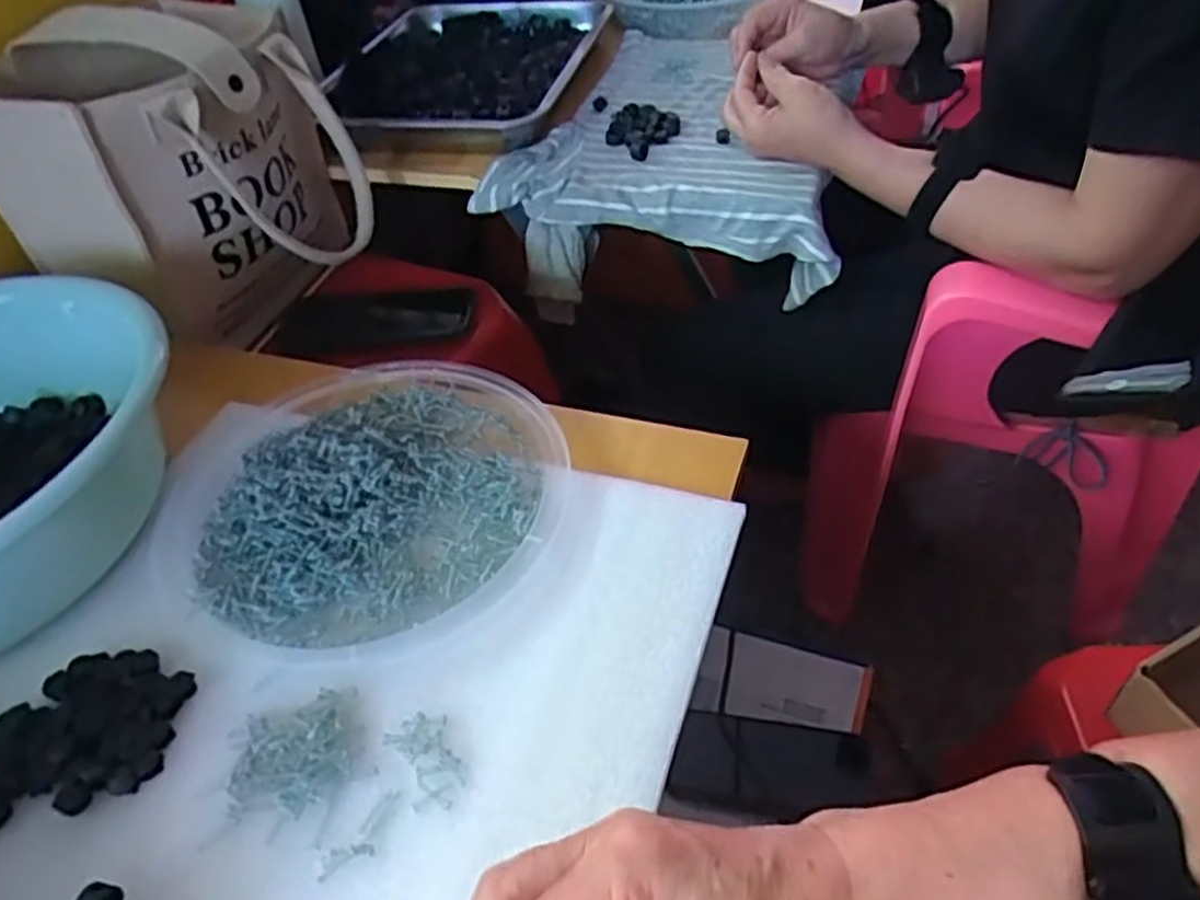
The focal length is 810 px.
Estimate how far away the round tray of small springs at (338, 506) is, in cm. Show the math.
Edge pixels: (155, 564), (570, 453)
Physical size ≈ 26.8 cm
Size in pixels = sqrt((570 - 155)^2 + (564 - 453)^2) = 430 px
Depth = focal length * physical size / size in pixels = 810 * 26.8 / 430 = 50.5 cm
